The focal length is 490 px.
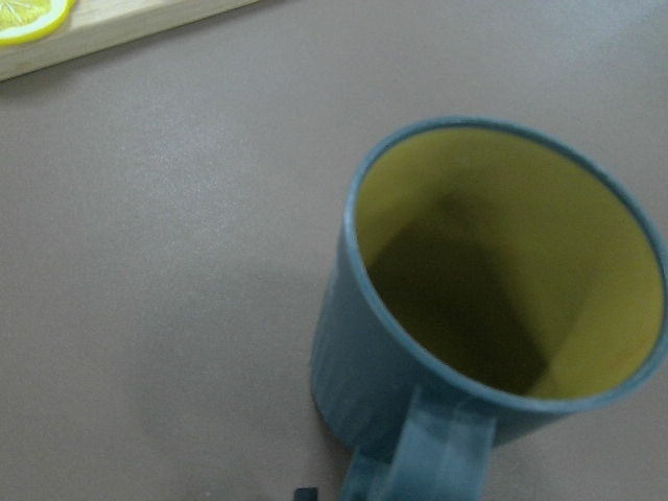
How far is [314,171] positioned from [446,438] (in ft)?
0.56

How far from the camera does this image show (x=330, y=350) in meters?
0.14

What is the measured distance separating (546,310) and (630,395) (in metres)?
0.08

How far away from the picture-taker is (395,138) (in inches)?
5.03

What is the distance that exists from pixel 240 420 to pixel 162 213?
3.91 inches

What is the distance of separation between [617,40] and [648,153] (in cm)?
12.9

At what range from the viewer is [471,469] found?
97 mm

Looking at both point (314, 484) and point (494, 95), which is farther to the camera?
point (494, 95)

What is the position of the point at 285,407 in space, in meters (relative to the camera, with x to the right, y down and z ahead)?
(-0.018, 0.057, 0.181)

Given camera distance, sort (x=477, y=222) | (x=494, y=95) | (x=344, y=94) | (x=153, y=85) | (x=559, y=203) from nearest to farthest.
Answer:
(x=559, y=203)
(x=477, y=222)
(x=153, y=85)
(x=344, y=94)
(x=494, y=95)

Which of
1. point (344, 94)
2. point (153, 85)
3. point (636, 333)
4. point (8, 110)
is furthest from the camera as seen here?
point (344, 94)

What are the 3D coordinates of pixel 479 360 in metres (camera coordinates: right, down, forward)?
(0.058, 0.043, 0.193)

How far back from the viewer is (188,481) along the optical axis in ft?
0.53

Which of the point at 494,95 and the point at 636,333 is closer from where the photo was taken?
the point at 636,333

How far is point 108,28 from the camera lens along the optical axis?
0.863ft

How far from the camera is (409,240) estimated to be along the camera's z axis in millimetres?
177

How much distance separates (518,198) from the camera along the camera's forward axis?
15.4cm

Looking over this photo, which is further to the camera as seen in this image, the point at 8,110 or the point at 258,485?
the point at 8,110

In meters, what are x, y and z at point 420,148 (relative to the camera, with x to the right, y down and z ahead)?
(0.024, -0.030, 0.138)

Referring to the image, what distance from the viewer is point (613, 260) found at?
5.34 inches

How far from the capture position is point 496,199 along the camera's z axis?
0.16 m

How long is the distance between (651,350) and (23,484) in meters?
0.18

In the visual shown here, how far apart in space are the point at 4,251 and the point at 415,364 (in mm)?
181
